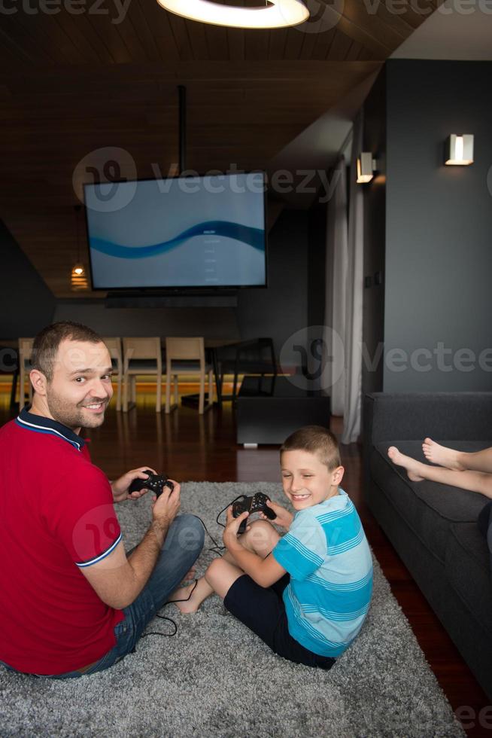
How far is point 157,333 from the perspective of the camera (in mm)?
8648

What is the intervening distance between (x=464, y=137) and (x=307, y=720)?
3305mm

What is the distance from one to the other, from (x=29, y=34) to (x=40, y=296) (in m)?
6.50

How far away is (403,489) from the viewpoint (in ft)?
7.41

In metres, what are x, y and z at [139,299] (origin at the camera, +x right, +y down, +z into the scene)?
(-1.02, -0.66, 5.45)

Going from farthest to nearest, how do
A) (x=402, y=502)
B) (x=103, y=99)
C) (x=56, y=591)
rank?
(x=103, y=99)
(x=402, y=502)
(x=56, y=591)

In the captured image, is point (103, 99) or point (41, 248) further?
point (41, 248)

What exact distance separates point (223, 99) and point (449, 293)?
2.37m

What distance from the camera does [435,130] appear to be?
3639mm

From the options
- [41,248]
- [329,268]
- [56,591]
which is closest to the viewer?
[56,591]

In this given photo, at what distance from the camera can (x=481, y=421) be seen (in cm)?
301

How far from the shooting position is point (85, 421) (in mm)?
1369

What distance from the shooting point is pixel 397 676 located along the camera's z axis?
1.56 m

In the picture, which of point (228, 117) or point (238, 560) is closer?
point (238, 560)

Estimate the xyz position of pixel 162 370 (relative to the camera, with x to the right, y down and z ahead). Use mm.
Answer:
(-974, 22, 6688)

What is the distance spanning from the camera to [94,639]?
4.74ft

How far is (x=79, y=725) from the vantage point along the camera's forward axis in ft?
4.49

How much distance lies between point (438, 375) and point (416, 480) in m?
1.69

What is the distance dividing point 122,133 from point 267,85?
5.27 feet

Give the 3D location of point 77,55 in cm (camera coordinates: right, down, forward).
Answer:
(-110, -203, 370)

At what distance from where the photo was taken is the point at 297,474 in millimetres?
1533

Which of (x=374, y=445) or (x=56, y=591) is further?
(x=374, y=445)

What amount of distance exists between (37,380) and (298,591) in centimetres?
86
